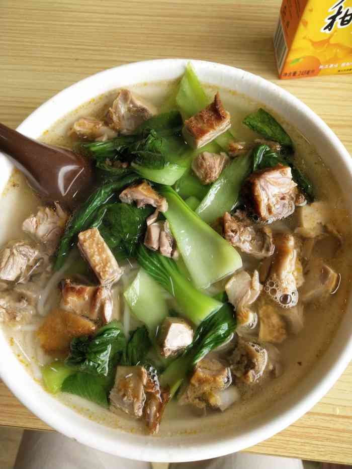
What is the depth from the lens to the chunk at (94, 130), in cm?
25.1
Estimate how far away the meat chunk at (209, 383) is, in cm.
20.8
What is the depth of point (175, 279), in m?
0.207
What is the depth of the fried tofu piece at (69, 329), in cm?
22.3
